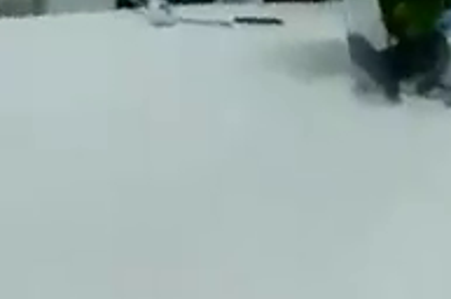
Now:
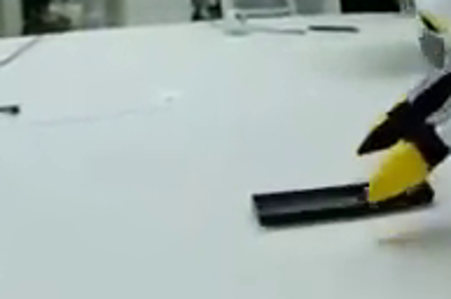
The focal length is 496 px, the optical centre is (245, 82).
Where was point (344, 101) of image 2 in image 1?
[273, 101]
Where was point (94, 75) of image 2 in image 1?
[20, 70]
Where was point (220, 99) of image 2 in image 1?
[148, 98]
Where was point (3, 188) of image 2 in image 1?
out of view
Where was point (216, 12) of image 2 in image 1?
out of view
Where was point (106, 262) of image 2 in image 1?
[45, 289]
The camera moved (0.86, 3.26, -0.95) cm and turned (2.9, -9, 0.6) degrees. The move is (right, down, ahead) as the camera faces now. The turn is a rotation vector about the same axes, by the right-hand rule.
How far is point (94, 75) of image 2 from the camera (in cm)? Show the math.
In image 1: (20, 70)
Lens distortion: too large to triangulate
Estimated depth ≈ 76.1 cm
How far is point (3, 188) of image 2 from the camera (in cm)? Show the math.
In image 1: out of view, so can't triangulate
Estimated depth ≈ 40.3 cm
